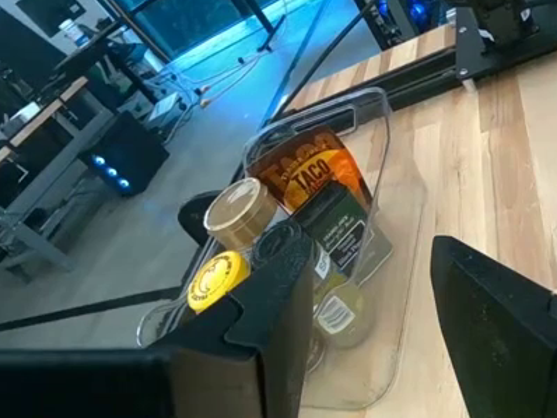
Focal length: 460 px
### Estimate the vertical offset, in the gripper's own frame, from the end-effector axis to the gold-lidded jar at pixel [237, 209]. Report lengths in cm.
The gripper should go 9.3cm down.

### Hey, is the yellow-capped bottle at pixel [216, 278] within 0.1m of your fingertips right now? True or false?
false

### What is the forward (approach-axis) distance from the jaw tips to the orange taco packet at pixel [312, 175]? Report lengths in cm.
Close to 29.1cm.

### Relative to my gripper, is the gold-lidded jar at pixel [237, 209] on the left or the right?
The gold-lidded jar at pixel [237, 209]? left.

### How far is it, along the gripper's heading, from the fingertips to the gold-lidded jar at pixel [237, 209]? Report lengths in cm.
Around 24.1cm to go.

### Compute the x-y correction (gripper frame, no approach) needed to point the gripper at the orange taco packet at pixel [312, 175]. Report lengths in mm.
It's 33mm to the left and 82mm down.

